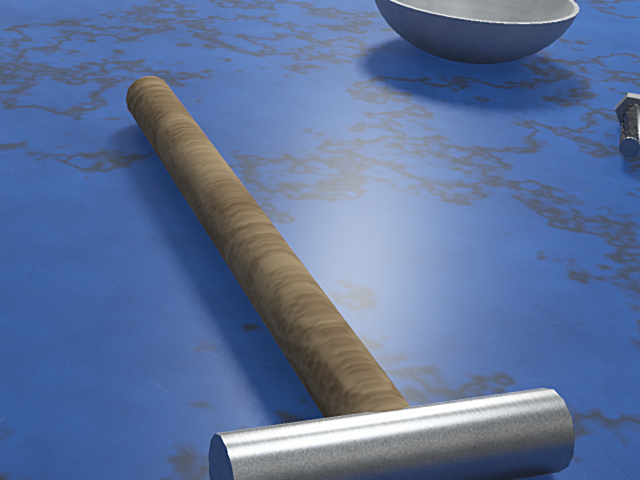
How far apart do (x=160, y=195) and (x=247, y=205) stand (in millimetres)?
77

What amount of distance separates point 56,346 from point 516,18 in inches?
20.75

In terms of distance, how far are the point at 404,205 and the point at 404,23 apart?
23.8 cm

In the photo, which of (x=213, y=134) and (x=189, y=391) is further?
(x=213, y=134)

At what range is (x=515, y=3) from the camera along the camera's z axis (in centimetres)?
85.0

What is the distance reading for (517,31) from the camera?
2.433 feet

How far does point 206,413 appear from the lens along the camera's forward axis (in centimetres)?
38.8

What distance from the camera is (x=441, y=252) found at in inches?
20.34

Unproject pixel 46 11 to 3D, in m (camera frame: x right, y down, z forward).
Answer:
(-0.188, -0.157, 0.803)

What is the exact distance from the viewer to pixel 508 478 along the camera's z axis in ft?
1.19

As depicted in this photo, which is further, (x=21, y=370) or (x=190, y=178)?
(x=190, y=178)

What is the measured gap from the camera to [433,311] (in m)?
0.47

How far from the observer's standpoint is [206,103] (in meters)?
0.66

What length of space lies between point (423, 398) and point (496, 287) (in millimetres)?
97

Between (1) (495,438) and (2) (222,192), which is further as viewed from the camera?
(2) (222,192)

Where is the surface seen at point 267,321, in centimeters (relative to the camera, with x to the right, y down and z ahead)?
(-1.9, 2.9, 42.3)

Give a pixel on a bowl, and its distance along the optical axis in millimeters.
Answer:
(479, 34), 741 millimeters

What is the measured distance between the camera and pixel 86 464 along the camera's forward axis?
35.7 cm
